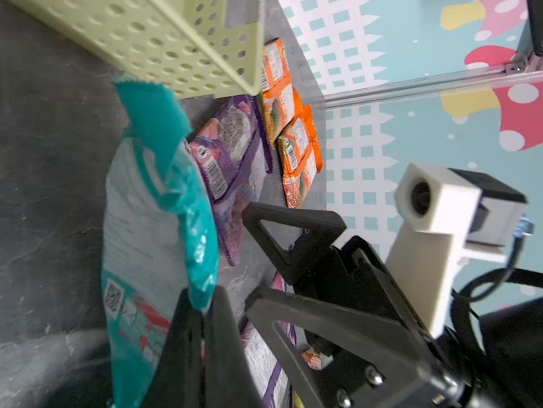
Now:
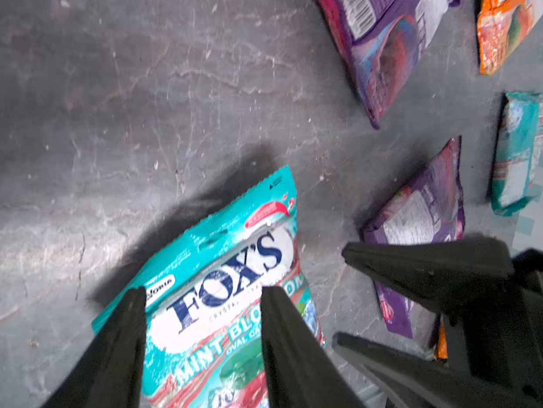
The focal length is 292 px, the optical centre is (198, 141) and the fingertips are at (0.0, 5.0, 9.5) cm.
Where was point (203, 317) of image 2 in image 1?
out of view
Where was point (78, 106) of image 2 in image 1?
out of view
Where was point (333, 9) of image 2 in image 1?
[200, 179]
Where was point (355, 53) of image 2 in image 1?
[215, 209]
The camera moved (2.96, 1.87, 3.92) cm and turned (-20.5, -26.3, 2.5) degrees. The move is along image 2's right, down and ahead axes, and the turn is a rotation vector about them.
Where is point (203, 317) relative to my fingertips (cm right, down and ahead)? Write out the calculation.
Same point in image 1: out of view, so can't triangulate
Depth by eye ≈ 16.3 cm
Right of the camera ≈ 0.3 cm
Down from the camera ≈ 9.2 cm
Offset = (right, down, depth) - fingertips = (0.3, 9.2, 16.3) - (0.0, 5.0, 9.5) = (0.3, 4.2, 6.8) cm
Between the fingers? no
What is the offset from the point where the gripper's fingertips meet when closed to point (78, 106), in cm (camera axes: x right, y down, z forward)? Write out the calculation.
Same point in image 1: out of view, so can't triangulate
Depth by eye ≈ 14.1 cm
Right of the camera = (x - centre x) × depth / focal length = (78 - 198) × 14.1 / 292 = -5.8 cm
Down from the camera = (y - centre y) × depth / focal length = (106 - 141) × 14.1 / 292 = -1.7 cm
Offset = (right, down, depth) - fingertips = (-5.8, -1.7, 14.1) - (0.0, 5.0, 9.5) = (-5.8, -6.7, 4.6) cm
Between the fingers? no
